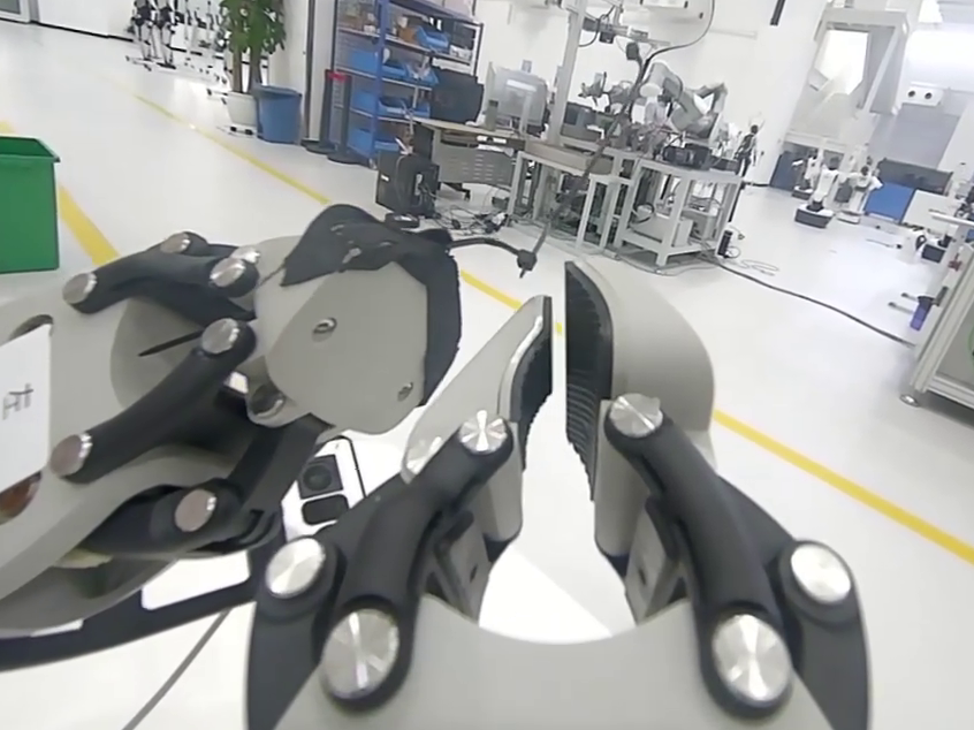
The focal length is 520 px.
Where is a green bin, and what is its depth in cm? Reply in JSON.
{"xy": [7, 200], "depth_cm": 182.9}
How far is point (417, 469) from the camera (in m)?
0.080
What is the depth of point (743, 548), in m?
0.068
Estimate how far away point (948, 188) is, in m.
5.997
